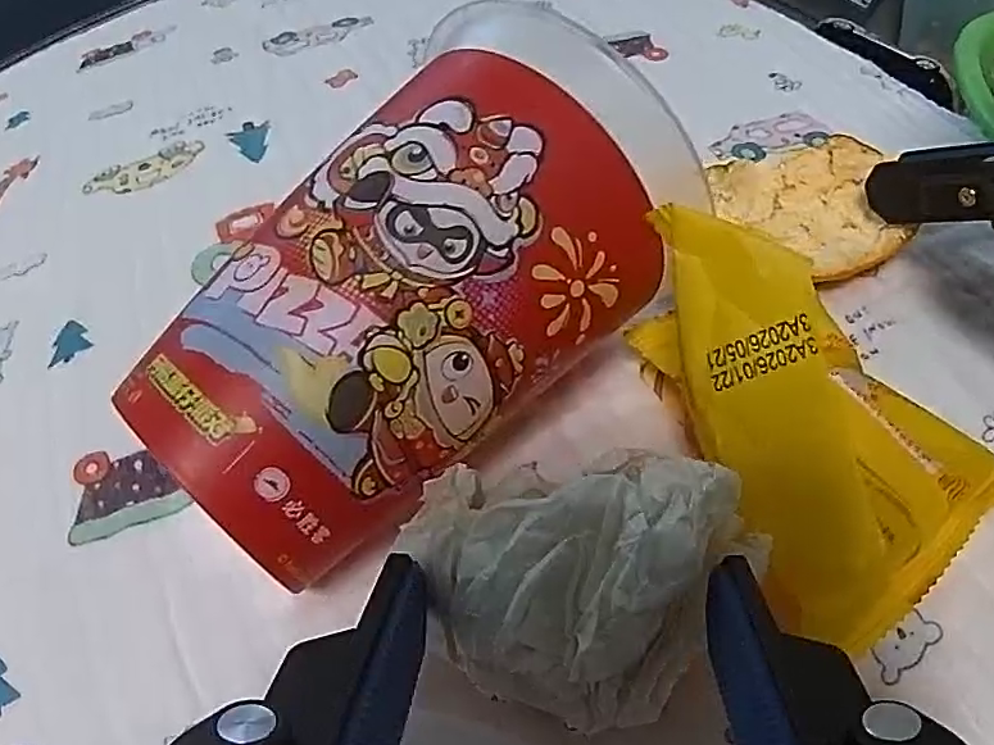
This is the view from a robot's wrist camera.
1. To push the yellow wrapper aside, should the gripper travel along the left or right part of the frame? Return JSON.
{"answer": "right"}
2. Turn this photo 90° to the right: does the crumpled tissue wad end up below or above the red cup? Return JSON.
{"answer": "below"}
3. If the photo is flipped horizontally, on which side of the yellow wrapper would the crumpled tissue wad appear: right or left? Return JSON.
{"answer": "right"}
